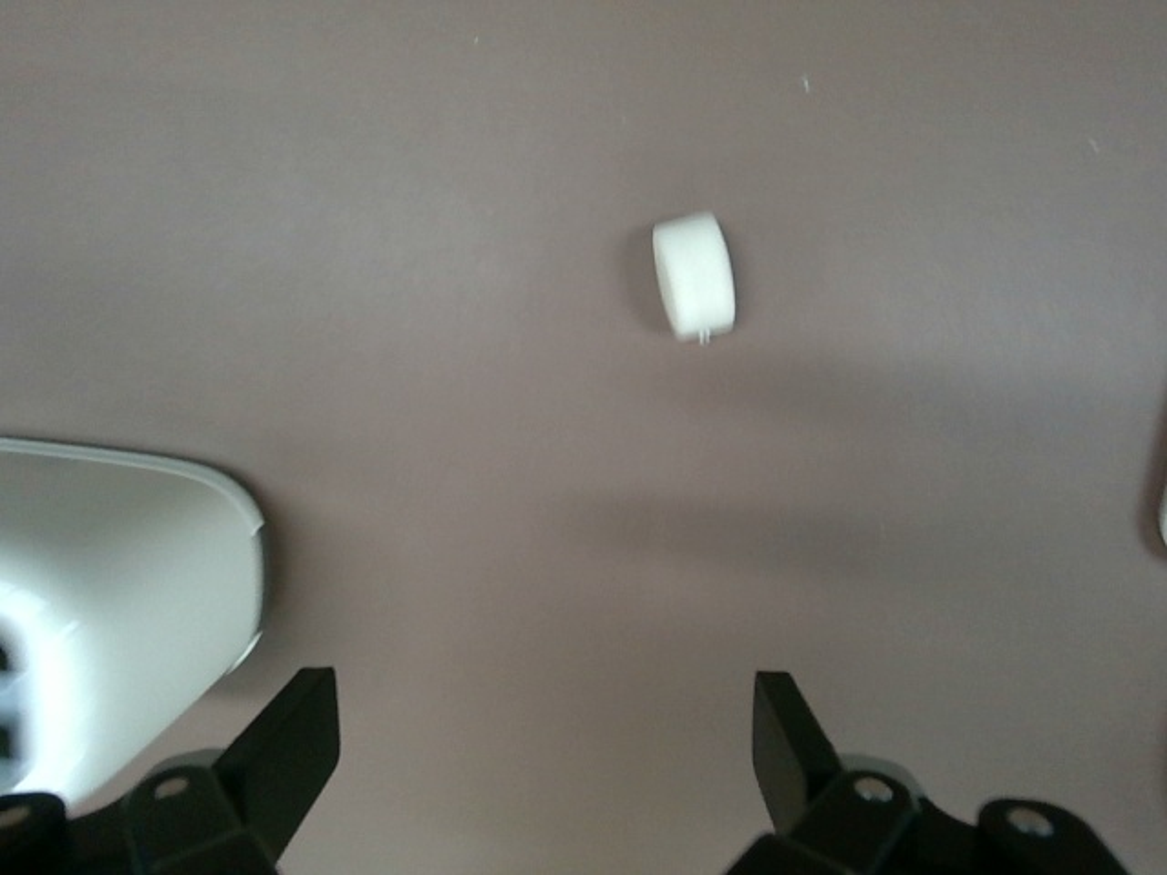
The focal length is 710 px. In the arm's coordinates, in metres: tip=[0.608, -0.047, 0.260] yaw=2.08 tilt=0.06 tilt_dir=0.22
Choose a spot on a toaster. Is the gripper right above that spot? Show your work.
Toaster: pixel (112, 602)
Spot straight below the gripper: (580, 483)
Offset right in the image ≈ -0.196 m
Offset up in the image ≈ -0.020 m
Image right, in the arm's axes = (cos(yaw), sin(yaw)) = (cos(2.08), sin(2.08)) = (-0.487, 0.873)
Image up, in the arm's axes = (-sin(yaw), cos(yaw)) = (-0.873, -0.487)
Move = offset right · image right + offset up · image up = -0.196 · (-0.487, 0.873) + (-0.020) · (-0.873, -0.487) = (0.113, -0.161) m
New position = tip + move = (0.608, -0.047) + (0.113, -0.161) = (0.721, -0.208) m
Length of the move = √(0.113² + (-0.161)²) = 0.197 m
Lined up (within 0.02 m)? 0.197 ≥ 0.02, so no
